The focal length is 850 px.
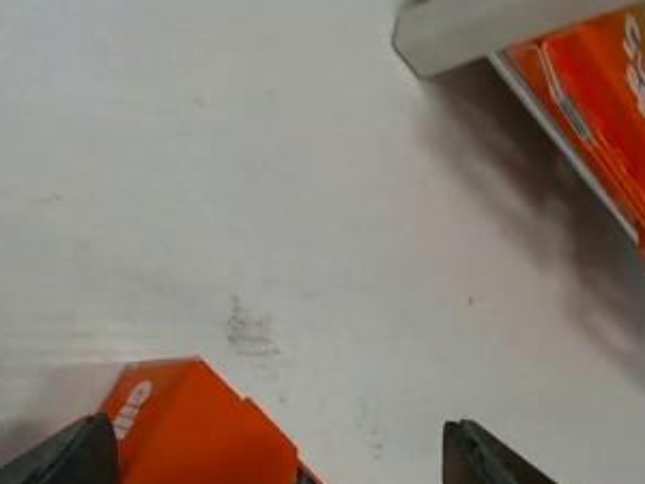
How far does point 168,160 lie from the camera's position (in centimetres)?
20.0

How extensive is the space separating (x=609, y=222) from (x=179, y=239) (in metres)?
0.259

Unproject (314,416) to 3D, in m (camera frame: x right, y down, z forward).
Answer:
(-0.002, 0.047, 0.224)

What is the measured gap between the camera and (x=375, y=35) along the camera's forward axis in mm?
273

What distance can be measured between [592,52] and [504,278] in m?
0.089

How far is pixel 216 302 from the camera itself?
0.668 ft

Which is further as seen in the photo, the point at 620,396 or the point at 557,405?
the point at 620,396

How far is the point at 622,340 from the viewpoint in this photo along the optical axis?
0.391m

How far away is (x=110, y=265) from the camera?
18.2 cm

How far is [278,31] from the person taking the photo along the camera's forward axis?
237mm

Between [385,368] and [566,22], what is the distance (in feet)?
0.372

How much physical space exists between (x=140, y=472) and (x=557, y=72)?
173 mm

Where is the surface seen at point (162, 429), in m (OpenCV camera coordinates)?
(-0.031, 0.036, 0.159)

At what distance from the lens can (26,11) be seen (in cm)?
17.8

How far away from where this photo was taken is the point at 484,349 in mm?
296

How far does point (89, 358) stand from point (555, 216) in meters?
0.233

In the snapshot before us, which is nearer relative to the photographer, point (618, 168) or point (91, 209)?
point (91, 209)

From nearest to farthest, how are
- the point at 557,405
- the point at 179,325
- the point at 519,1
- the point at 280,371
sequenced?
the point at 179,325, the point at 280,371, the point at 519,1, the point at 557,405

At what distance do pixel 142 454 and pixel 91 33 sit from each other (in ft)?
0.306

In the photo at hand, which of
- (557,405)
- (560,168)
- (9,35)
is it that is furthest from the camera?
(560,168)

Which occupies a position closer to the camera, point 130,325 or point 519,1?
point 130,325

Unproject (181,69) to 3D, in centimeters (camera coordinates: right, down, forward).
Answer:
(-3.4, -4.1, 20.8)

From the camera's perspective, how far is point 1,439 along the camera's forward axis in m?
0.156
